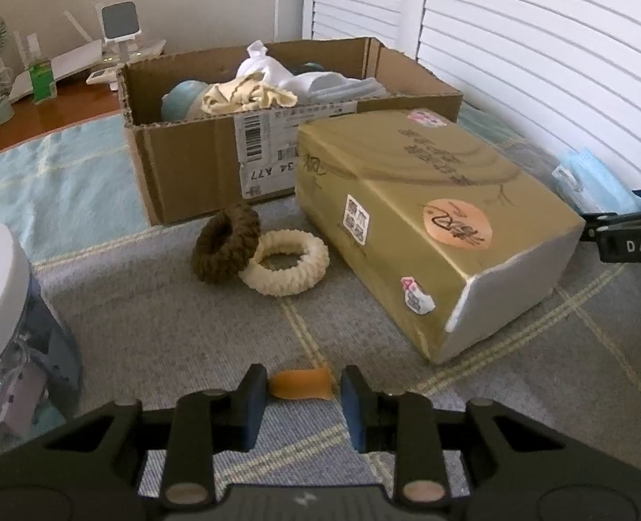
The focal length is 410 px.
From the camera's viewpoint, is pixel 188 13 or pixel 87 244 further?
pixel 188 13

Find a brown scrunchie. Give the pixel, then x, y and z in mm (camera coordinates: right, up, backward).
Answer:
(226, 251), at (-44, 4, -186)

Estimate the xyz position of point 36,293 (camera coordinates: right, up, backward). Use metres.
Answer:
(-0.112, -0.012, -0.131)

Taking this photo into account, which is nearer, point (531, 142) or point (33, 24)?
point (531, 142)

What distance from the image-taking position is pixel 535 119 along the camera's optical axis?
369mm

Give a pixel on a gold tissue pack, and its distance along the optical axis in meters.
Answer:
(428, 223), 0.152 meters

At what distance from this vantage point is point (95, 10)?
24.84 inches

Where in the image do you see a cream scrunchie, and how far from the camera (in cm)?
(286,264), 21.2 cm

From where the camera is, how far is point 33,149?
307 millimetres

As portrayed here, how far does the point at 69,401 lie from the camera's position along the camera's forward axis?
5.63 inches

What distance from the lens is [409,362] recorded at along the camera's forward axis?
6.92 inches

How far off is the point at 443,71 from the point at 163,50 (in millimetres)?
565

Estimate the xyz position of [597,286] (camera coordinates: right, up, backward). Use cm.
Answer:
(18.2, -1.5, -21.9)

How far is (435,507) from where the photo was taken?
5.2 cm

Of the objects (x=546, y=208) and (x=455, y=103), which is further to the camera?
(x=455, y=103)

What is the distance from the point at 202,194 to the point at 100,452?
183mm

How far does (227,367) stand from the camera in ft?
0.56

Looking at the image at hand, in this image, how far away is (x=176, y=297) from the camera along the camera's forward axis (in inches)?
7.71

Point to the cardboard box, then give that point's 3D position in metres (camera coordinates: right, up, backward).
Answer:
(201, 164), at (-0.066, 0.054, -0.213)

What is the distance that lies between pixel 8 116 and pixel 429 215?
70.6 centimetres

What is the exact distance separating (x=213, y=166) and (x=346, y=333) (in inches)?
4.64
